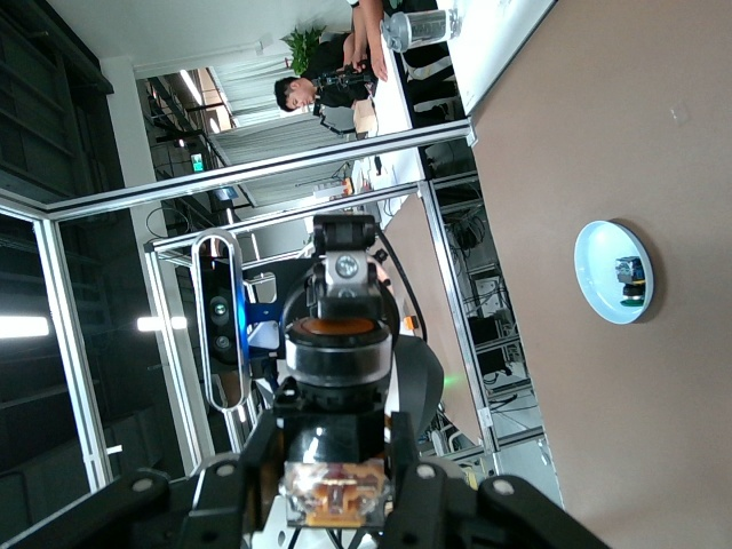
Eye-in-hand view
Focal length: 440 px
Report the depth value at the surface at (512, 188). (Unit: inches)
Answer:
43.1 in
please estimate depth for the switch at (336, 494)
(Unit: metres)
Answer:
0.142 m
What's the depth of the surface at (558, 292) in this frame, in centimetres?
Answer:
98.9 cm
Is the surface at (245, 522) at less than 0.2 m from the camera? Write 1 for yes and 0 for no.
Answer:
1
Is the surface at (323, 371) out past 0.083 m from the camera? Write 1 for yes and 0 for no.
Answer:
1
